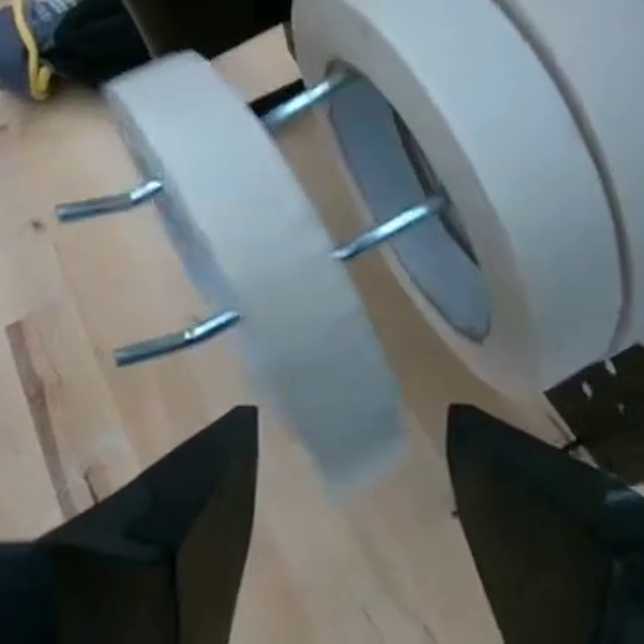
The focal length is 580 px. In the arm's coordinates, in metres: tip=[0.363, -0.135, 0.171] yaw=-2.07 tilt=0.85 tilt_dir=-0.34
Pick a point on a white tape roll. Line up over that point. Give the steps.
White tape roll: at (446, 59)
Spot straight below the gripper: (391, 538)
Error right in the image ≈ 0.021 m
Error up in the image ≈ 0.047 m
Image right, in the arm's axes = (cos(yaw), sin(yaw)) = (cos(-2.07), sin(-2.07)) = (-0.479, -0.878)
Image up, in the arm's axes = (-sin(yaw), cos(yaw)) = (0.878, -0.479)
Move = error right * image right + error up * image up = 0.021 * (-0.479, -0.878) + 0.047 * (0.878, -0.479) = (0.031, -0.041) m
Goal = tip + move = (0.363, -0.135) + (0.031, -0.041) = (0.394, -0.176) m
Length of the move = sqrt(0.031^2 + (-0.041)^2) = 0.051 m
Lined up before moving (within 0.02 m)? 0.051 >= 0.02, so no
